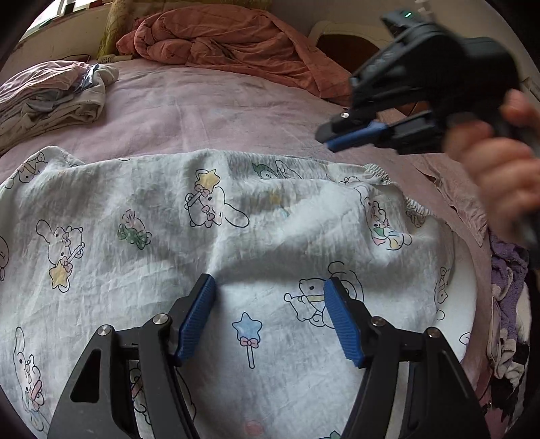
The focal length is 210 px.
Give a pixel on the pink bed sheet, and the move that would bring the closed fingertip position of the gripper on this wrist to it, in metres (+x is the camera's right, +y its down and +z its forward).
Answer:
(219, 111), offset (-0.077, -0.214, 0.156)

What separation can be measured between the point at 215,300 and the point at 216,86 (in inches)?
17.60

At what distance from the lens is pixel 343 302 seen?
3.58 inches

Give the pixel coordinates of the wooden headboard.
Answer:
(347, 44)

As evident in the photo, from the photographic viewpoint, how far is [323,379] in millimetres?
83

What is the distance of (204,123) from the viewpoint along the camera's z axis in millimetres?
250

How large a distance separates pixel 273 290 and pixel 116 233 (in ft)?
0.328

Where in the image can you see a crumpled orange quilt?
[229,44]

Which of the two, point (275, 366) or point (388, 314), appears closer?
point (275, 366)

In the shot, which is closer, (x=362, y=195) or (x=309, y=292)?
(x=309, y=292)

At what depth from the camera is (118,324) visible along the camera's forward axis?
0.243ft

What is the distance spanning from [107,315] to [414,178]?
20.61 inches

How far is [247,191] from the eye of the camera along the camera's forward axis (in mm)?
138

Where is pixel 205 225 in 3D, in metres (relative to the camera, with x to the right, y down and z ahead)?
(-0.039, 0.000, 0.123)

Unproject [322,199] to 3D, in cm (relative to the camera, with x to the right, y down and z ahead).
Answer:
(3.8, -1.9, 14.5)

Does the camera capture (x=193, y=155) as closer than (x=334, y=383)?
No

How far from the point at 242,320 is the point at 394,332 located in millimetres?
72

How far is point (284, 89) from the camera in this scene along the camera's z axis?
49.5 cm

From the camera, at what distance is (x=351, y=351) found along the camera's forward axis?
69mm

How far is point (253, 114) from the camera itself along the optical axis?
0.310 meters
